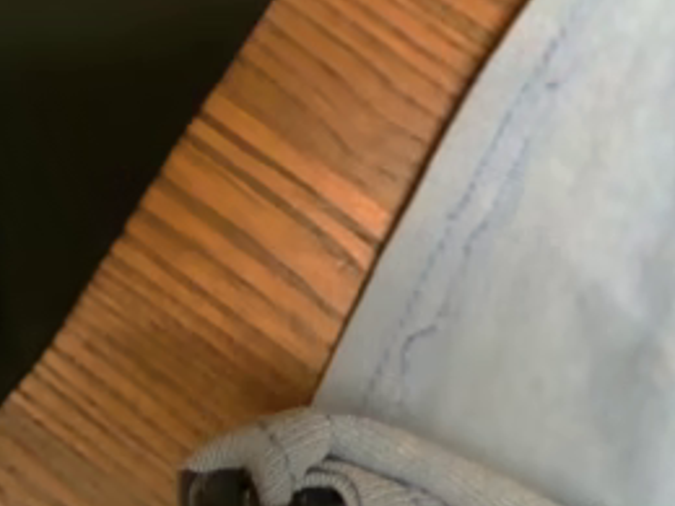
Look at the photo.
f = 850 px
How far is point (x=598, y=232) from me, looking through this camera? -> 6.6 inches
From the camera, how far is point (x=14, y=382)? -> 6.1 inches
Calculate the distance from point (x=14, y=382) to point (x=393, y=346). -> 2.8 inches
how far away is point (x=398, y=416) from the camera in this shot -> 6.4 inches
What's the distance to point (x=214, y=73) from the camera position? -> 6.3 inches
